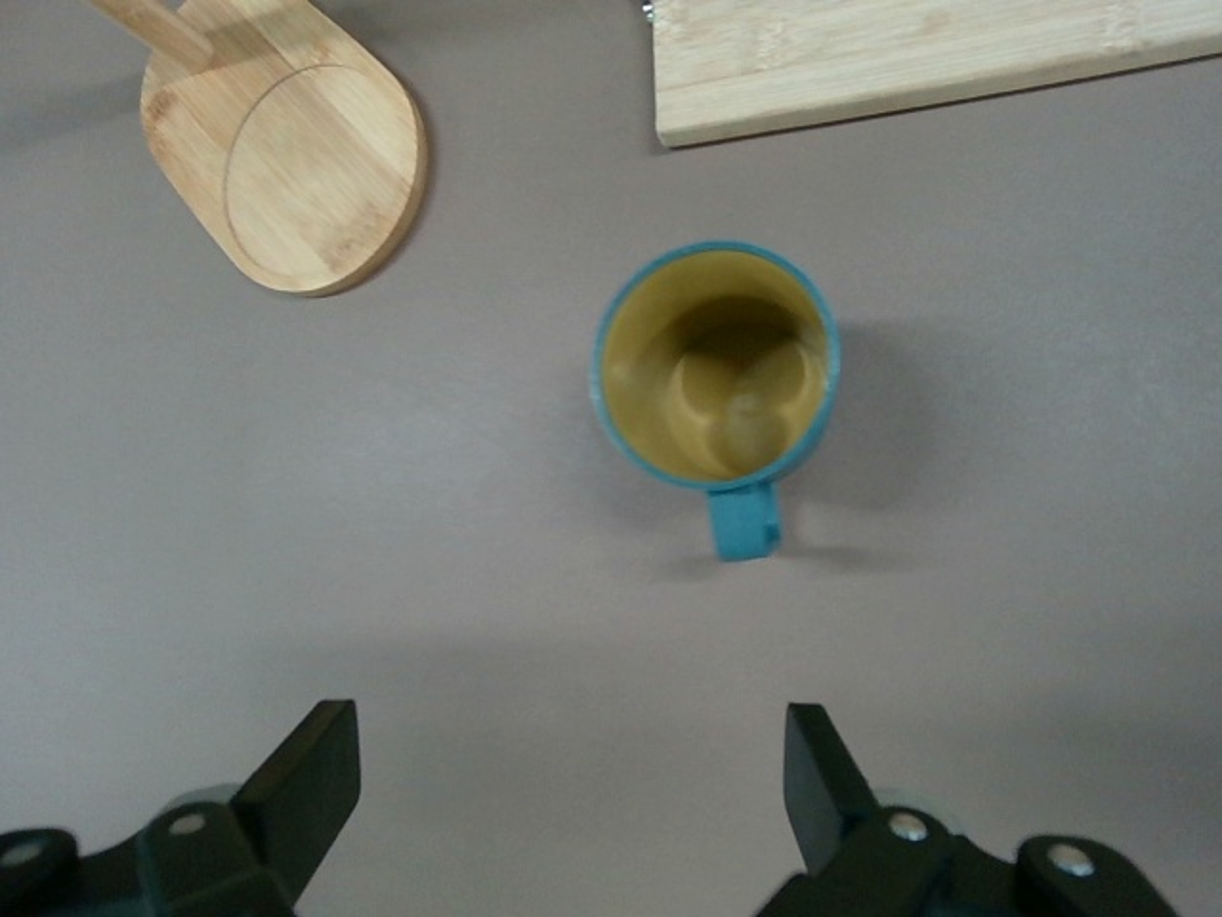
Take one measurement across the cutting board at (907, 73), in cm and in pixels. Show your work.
Physical size: about 19.0 cm
Opposite edges: (655, 73), (1108, 73)
Size in pixels = 1108 - 655 = 453 px
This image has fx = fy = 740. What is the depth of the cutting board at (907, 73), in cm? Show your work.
Depth = focal length * physical size / size in pixels = 740 * 19.0 / 453 = 31.0 cm
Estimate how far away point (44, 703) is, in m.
0.453
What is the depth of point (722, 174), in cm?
34.9
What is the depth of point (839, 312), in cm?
33.0
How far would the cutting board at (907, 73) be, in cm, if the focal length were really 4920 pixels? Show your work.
Depth = focal length * physical size / size in pixels = 4920 * 19.0 / 453 = 206.4 cm
